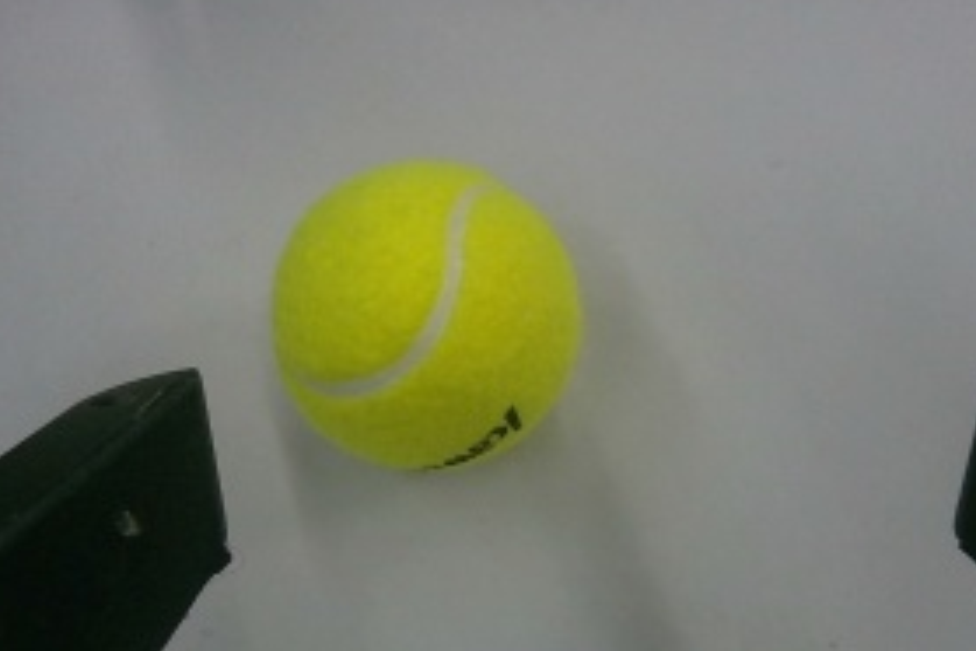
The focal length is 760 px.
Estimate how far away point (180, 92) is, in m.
0.241
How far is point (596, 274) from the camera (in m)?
0.214
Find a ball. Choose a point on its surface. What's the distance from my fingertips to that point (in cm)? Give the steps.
Where the fingertips would meet: at (594, 453), depth ~ 11.2 cm
Ball: at (428, 313), depth ~ 13.8 cm
Forward = object depth - fingertip depth = 13.8 - 11.2 = 2.6 cm
Right of the fingertips ~ -2.8 cm
Down from the fingertips ~ -2.4 cm
Distance = sqrt(forward**2 + right**2 + down**2) = sqrt(2.6**2 + (-2.8)**2 + (-2.4)**2) = 4.5 cm
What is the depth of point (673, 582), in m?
0.178
